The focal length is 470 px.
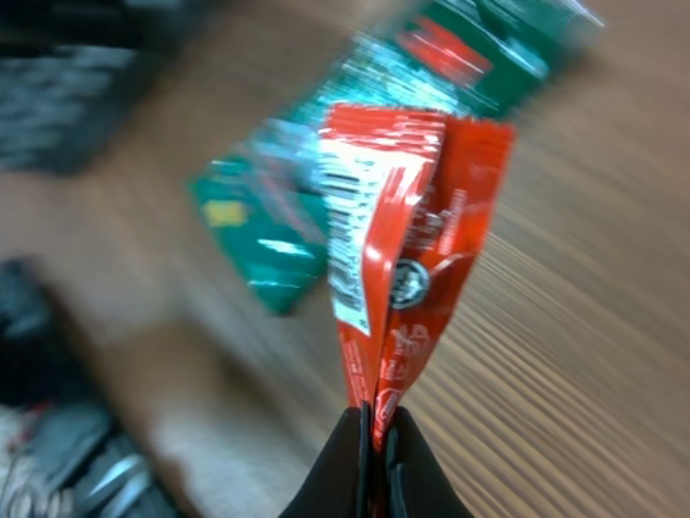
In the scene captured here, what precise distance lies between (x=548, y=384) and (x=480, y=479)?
0.065m

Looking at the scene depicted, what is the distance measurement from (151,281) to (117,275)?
0.139 feet

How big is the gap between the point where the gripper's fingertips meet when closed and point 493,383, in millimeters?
192

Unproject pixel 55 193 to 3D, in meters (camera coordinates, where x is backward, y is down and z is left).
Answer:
(-0.495, -0.067, 0.295)

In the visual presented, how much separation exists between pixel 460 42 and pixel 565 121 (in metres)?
0.096

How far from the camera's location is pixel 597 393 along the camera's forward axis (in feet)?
0.792

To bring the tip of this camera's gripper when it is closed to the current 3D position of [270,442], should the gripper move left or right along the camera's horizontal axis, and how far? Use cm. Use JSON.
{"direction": "left", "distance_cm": 5.5}

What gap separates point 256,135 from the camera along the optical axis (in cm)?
38.1

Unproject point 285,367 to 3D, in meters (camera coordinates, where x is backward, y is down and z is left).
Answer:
(-0.325, 0.075, 0.040)

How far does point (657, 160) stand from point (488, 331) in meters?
0.144

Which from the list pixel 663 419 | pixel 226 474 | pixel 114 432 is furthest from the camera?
pixel 114 432

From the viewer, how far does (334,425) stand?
0.298 meters

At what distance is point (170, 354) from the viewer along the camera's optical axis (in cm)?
36.9

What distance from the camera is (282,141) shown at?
14.50 inches

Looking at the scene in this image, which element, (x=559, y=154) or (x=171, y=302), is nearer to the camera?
(x=559, y=154)

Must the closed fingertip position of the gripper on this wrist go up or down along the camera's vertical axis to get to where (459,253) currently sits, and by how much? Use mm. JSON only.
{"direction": "up", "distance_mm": 35}

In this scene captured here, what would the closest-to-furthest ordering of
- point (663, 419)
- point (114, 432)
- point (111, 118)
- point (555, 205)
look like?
point (663, 419), point (555, 205), point (114, 432), point (111, 118)

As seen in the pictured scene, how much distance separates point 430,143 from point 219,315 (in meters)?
0.311

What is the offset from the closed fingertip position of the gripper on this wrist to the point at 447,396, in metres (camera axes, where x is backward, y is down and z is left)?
(-0.179, 0.047, -0.055)

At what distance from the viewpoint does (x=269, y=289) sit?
13.14 inches

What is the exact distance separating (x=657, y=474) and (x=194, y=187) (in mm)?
363

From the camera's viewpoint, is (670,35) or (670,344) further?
(670,35)

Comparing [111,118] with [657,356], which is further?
[111,118]

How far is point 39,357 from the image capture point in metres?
0.380

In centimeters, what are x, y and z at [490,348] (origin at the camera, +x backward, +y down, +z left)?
(-27.2, 5.3, -8.7)

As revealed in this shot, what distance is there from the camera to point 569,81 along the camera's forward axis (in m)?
0.302

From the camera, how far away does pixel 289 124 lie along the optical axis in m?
0.371
